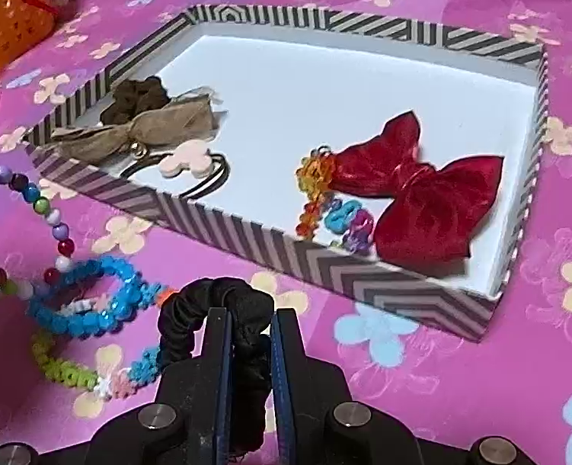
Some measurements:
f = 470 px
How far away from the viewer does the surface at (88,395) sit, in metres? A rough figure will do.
Roughly 0.20 m.

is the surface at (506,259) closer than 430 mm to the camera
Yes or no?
yes

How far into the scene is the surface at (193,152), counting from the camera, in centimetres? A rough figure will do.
Estimated at 30 cm.

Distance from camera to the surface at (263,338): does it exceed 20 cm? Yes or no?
no

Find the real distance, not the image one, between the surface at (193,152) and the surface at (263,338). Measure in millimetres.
Best guess: 206 mm.

